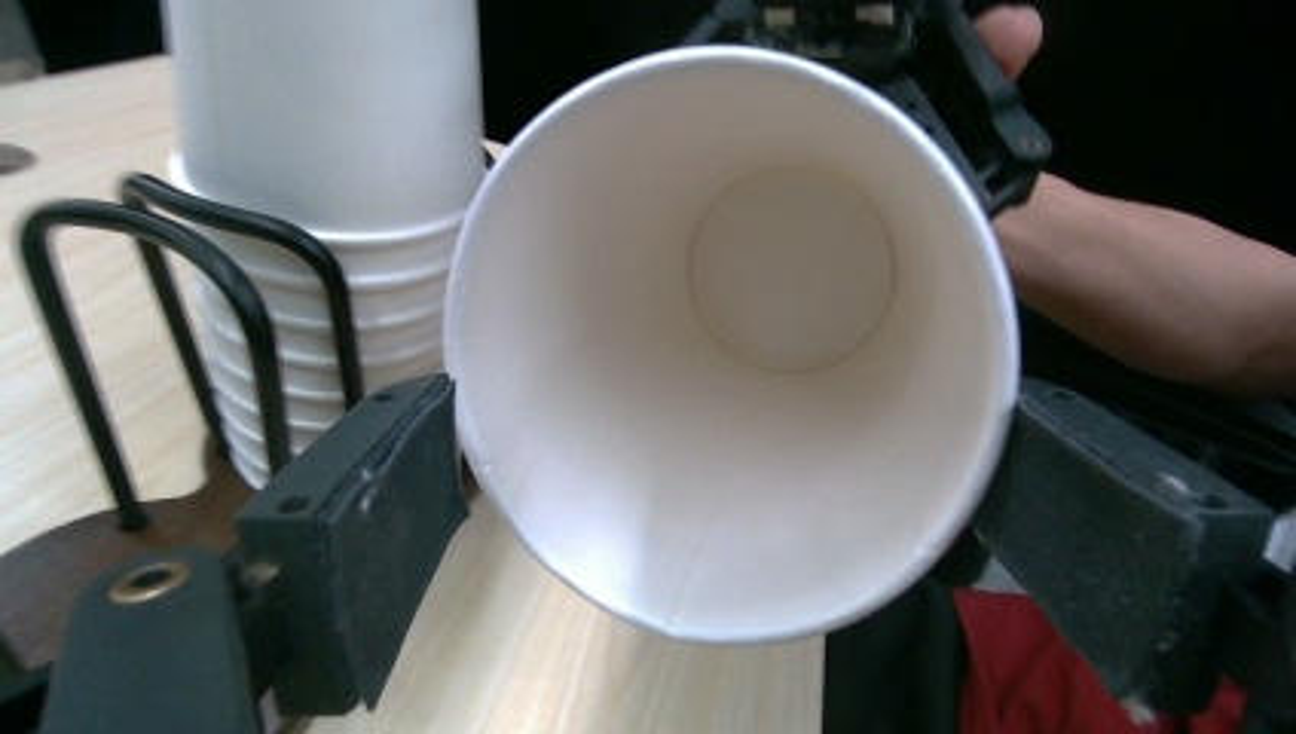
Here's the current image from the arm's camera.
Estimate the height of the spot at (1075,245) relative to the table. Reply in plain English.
Measured up from the table, the spot at (1075,245) is at 12.3 centimeters.

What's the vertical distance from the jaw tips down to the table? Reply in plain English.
The tool tip's height over the table is 15.0 centimeters.

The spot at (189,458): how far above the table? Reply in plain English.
Relative to the table, the height of the spot at (189,458) is 0.0 centimeters.

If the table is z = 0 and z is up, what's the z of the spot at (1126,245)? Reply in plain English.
The spot at (1126,245) is 12.8 centimeters above the table.

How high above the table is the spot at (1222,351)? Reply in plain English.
Measured up from the table, the spot at (1222,351) is at 9.2 centimeters.

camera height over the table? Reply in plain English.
The lens's height over the table is 22.1 centimeters.

